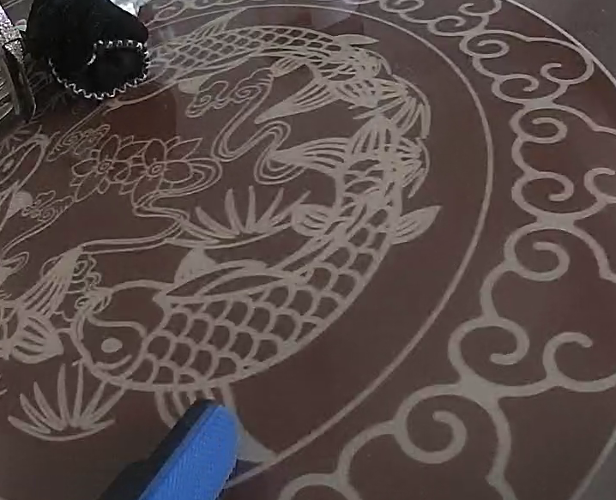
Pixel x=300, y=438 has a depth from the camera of 11 cm.
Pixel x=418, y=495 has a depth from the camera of 9 cm.
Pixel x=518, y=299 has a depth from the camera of 11 cm.
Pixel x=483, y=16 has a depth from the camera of 19 cm.
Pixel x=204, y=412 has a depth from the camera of 10 cm.
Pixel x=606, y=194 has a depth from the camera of 12 cm.
